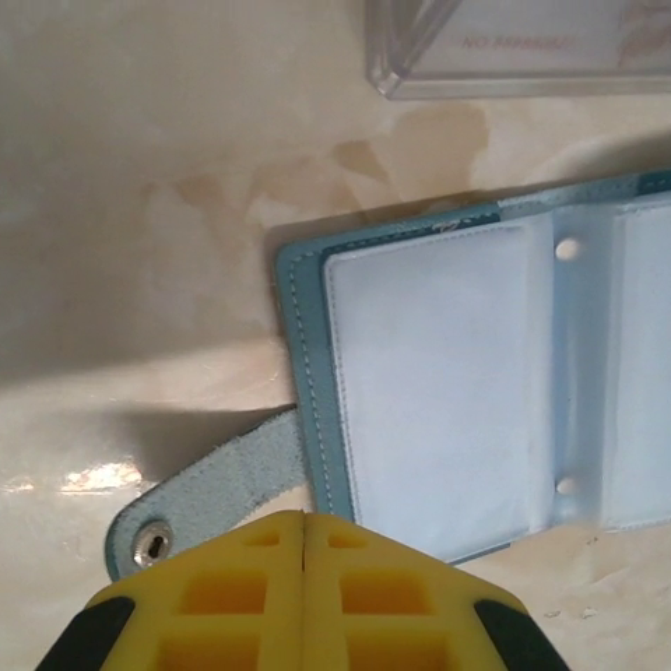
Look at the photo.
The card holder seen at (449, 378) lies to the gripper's right.
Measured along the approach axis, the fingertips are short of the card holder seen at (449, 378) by 5.2 cm.
